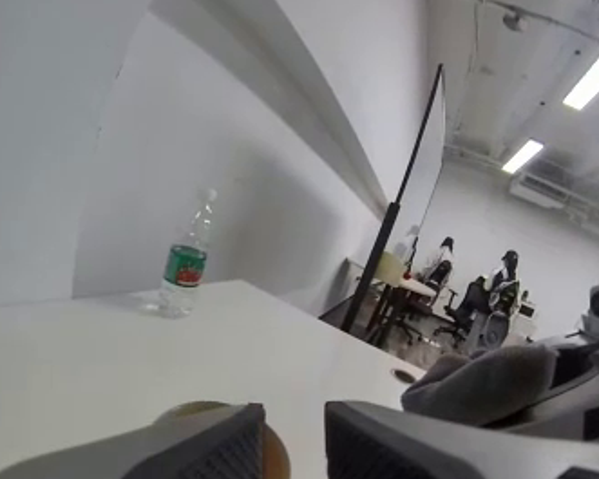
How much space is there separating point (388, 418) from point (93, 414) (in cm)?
27.3

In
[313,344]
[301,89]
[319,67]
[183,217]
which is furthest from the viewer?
[301,89]

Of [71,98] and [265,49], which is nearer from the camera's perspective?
[71,98]

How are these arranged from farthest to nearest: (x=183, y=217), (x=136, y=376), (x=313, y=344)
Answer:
(x=183, y=217) → (x=313, y=344) → (x=136, y=376)

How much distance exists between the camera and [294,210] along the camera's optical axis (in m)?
1.39

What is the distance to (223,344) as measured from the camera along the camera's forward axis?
41.1 centimetres

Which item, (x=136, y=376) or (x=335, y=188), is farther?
(x=335, y=188)

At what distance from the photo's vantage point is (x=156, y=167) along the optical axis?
0.62m

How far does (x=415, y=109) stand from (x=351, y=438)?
3241mm

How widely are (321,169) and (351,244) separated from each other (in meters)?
1.44

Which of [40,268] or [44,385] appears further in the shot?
[40,268]

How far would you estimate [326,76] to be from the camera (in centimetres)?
91.9

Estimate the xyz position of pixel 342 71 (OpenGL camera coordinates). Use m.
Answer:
(0.181, 0.678, -1.023)

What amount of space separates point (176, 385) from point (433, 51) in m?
3.62

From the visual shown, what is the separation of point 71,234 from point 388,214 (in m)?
0.89

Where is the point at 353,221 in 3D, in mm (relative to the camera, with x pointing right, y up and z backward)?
(511, 173, -2561)

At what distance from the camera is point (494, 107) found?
10.046 ft

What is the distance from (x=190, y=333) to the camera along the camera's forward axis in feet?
1.33

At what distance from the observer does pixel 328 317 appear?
2.92 meters

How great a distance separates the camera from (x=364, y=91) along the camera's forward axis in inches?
50.91

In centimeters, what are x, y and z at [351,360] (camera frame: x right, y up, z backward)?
(11.1, -24.5, -51.9)

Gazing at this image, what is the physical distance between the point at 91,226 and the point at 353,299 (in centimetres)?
83.6

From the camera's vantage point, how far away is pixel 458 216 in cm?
445.7
